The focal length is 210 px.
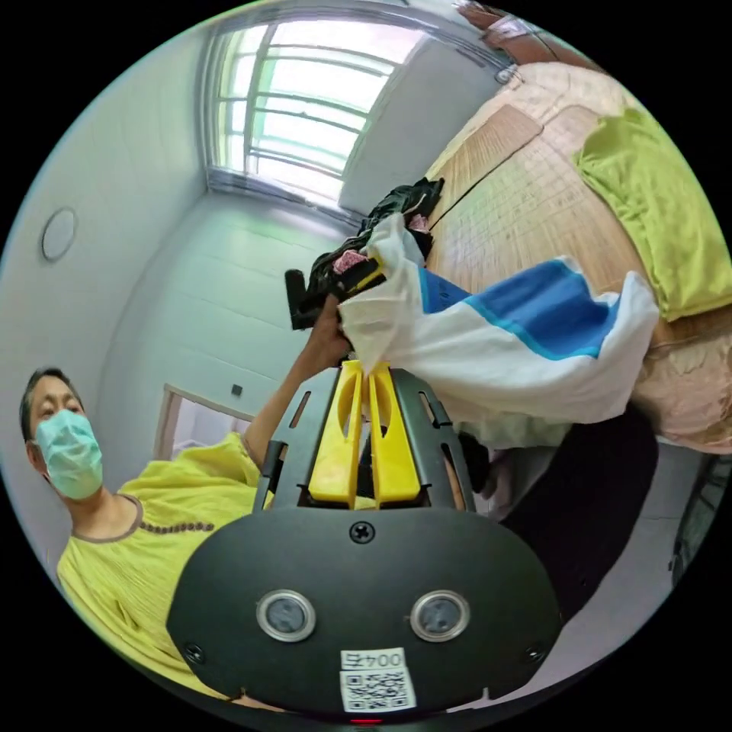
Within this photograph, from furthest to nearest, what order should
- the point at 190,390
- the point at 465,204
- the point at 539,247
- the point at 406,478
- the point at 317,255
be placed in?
1. the point at 317,255
2. the point at 190,390
3. the point at 465,204
4. the point at 539,247
5. the point at 406,478

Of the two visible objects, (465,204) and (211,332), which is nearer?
(465,204)

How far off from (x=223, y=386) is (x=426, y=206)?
2525 millimetres

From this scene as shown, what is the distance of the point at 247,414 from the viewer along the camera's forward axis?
2180 millimetres

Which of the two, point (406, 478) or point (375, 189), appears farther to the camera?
point (375, 189)

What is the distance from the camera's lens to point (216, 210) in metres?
2.146

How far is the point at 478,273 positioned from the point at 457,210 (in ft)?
1.438

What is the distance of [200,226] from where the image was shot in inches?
81.22

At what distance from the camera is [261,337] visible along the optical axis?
7.607 ft

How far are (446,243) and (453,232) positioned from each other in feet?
0.175

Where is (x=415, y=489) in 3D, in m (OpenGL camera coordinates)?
(0.016, -0.037, -0.061)

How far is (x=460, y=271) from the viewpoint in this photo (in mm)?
576

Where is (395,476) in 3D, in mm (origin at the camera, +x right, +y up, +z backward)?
(9, -34, -65)

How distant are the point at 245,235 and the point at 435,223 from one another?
272.6 centimetres

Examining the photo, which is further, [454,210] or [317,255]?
[317,255]

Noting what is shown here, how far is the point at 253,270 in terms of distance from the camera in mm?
2333

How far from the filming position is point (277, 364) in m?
2.359

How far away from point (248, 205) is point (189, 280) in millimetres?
1441

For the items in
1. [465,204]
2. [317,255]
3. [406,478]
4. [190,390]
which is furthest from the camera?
[317,255]

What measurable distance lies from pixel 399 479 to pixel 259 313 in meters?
2.710

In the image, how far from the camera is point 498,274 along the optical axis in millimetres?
415

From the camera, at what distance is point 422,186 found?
966 mm

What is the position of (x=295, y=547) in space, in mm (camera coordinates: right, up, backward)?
(-18, -44, -40)
